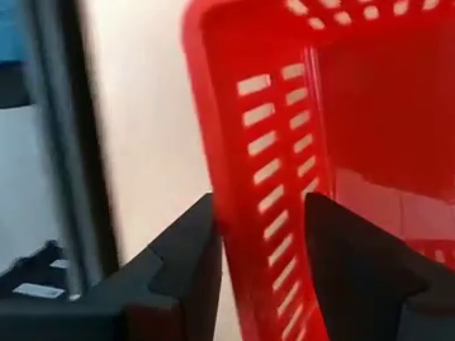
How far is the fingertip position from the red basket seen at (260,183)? 0.5 inches
